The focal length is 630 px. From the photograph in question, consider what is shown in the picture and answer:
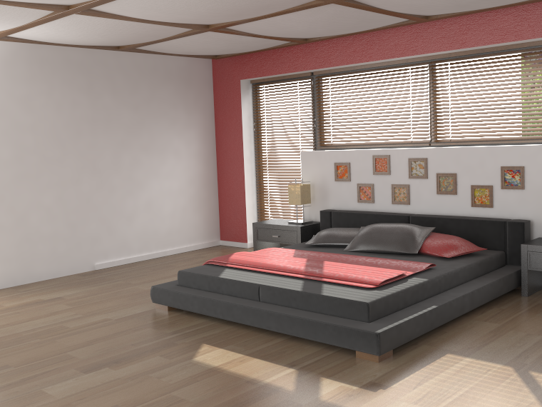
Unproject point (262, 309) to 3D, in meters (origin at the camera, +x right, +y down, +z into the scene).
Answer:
(-0.06, 0.73, 4.35)

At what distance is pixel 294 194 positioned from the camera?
6.86 m

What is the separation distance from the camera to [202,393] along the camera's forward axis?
3407 millimetres

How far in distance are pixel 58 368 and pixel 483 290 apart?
3053 mm

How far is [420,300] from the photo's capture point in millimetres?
4418

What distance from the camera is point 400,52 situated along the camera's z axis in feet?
20.6

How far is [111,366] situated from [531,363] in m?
2.47

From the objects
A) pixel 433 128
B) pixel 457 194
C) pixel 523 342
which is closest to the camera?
pixel 523 342

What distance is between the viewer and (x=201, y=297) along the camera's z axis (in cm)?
477

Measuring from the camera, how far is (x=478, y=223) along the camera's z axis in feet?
18.5

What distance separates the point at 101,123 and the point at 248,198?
208 cm

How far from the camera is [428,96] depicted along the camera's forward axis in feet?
20.8

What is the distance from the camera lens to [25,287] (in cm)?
618

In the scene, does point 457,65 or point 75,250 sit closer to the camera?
point 457,65

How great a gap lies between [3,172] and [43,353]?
2.60 meters

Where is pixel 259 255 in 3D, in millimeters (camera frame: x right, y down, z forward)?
(-102, 446, 5403)

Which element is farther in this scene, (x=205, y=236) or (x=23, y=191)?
(x=205, y=236)

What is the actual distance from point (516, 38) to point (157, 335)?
391 centimetres

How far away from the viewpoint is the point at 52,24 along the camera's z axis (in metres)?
5.11

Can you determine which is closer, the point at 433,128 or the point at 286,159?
the point at 433,128

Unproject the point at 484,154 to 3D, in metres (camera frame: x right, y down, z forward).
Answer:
(1.91, -0.44, 5.73)

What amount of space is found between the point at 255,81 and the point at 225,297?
383 cm

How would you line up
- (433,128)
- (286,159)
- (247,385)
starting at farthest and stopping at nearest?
1. (286,159)
2. (433,128)
3. (247,385)
